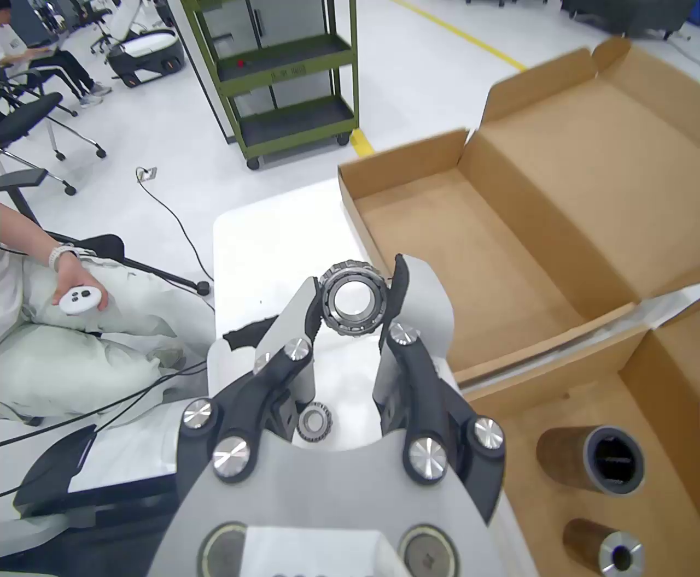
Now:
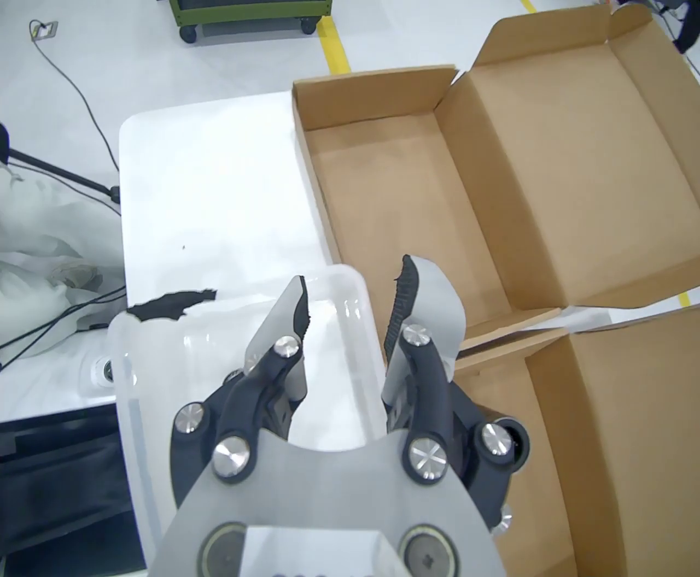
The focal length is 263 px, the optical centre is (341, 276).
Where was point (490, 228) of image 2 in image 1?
[536, 247]
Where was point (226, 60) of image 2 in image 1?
[283, 176]
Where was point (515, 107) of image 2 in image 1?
[527, 143]
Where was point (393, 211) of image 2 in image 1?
[437, 248]
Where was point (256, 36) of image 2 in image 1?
[304, 155]
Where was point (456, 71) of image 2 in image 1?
[467, 131]
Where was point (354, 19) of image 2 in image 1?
[379, 127]
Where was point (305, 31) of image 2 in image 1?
[341, 144]
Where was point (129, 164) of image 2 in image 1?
[221, 246]
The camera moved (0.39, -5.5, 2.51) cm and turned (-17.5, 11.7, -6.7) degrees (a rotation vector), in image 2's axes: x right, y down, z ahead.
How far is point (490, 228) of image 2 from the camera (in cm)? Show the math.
In image 1: (536, 247)
Lens distortion: too large to triangulate
Estimated depth ≈ 32.5 cm
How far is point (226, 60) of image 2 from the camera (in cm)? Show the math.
In image 1: (283, 176)
Lens distortion: too large to triangulate
Estimated depth ≈ 108.1 cm
